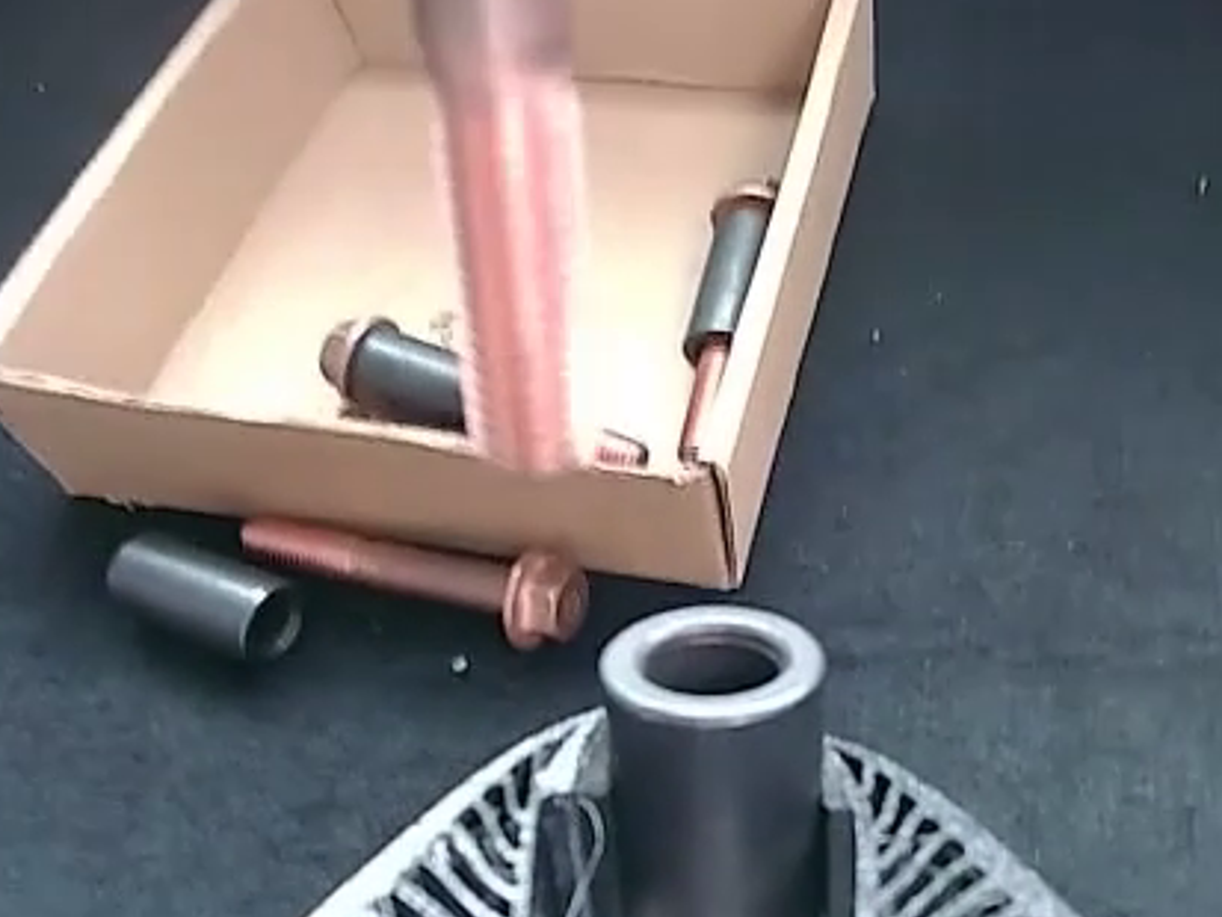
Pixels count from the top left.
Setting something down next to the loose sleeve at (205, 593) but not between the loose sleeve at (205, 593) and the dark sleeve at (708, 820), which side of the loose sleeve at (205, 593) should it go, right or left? Left
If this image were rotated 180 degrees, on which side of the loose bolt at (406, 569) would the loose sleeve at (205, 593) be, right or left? Right
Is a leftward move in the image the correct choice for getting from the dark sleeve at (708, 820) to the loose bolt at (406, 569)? Yes
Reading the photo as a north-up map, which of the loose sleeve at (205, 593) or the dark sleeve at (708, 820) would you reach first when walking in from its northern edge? The loose sleeve
